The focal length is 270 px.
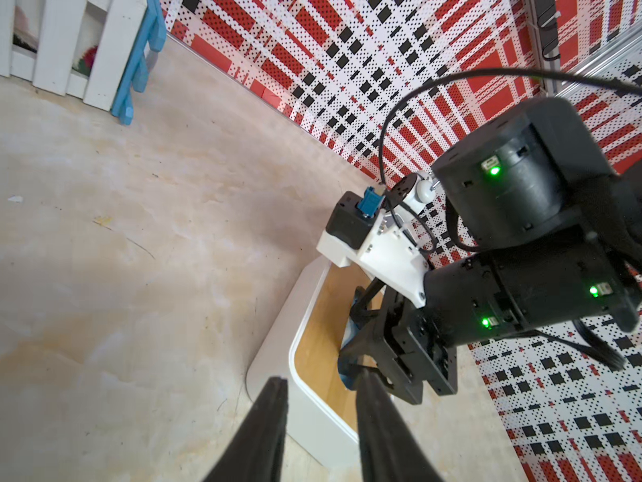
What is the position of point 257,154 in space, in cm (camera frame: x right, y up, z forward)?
(-9.7, 12.4, 41.1)

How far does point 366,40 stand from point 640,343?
0.766m

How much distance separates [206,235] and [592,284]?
29.4 cm

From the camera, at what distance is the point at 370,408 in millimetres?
78

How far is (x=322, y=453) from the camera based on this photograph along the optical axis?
0.759 ft

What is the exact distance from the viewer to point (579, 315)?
0.515 ft

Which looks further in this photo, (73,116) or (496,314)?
(73,116)

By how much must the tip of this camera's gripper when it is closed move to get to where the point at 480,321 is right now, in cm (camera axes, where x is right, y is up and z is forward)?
(10.9, -0.1, 8.9)

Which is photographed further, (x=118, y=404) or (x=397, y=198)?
(x=397, y=198)

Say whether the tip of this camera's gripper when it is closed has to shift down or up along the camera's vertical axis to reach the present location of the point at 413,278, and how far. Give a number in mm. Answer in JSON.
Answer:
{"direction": "up", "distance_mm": 22}

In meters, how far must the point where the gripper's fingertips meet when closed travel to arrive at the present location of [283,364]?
0.114

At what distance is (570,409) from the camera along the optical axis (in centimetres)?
57.9

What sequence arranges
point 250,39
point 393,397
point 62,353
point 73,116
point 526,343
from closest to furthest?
point 62,353 < point 73,116 < point 393,397 < point 250,39 < point 526,343

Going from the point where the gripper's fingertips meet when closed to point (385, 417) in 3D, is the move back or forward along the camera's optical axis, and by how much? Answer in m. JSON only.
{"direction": "back", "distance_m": 0.023}

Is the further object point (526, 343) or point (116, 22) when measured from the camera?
point (526, 343)

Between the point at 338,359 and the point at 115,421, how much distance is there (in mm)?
157

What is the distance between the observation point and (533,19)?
51.2 centimetres

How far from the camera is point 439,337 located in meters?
0.205

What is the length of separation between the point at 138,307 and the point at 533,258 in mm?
270

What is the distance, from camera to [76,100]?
0.789ft

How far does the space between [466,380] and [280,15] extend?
0.744 m

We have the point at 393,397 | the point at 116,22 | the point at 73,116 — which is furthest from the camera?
the point at 393,397

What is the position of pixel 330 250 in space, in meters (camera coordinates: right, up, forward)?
(0.007, -0.007, 0.217)

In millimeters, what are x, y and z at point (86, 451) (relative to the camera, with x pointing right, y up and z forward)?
(-129, -109, 150)

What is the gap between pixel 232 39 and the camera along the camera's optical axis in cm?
47.0

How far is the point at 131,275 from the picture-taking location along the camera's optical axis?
20.7 cm

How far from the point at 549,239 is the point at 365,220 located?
0.114 m
